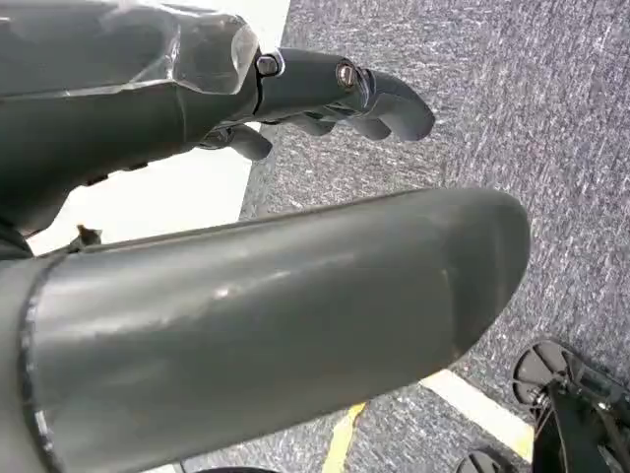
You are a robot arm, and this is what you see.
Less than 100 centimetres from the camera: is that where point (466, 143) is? yes
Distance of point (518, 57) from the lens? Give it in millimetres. That's 561 millimetres.
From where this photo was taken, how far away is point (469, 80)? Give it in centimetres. Somewhere near 61.8 centimetres.
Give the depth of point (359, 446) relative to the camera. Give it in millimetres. Somewhere near 744 millimetres.
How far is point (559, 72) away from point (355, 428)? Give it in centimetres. approx 64.1 centimetres
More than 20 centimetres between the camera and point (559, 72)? yes
